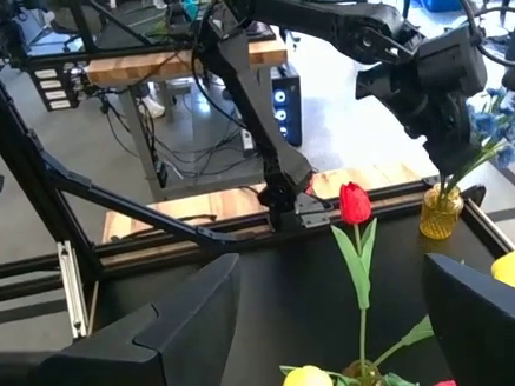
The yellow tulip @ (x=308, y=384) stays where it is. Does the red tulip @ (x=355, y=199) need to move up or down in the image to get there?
down
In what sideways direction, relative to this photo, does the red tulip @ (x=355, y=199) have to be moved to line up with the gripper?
left
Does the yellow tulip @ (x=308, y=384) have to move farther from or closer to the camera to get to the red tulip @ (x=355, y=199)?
farther
